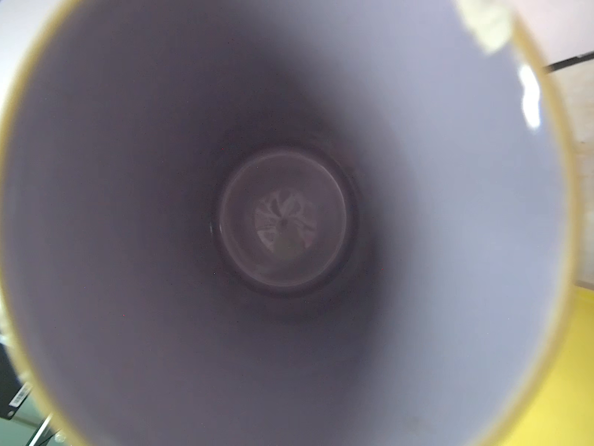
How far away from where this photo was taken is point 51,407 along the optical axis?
0.04 metres

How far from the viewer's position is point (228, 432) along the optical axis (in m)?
0.06

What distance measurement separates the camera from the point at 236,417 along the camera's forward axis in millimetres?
61

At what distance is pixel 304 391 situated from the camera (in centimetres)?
7.1

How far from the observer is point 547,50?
0.46 m
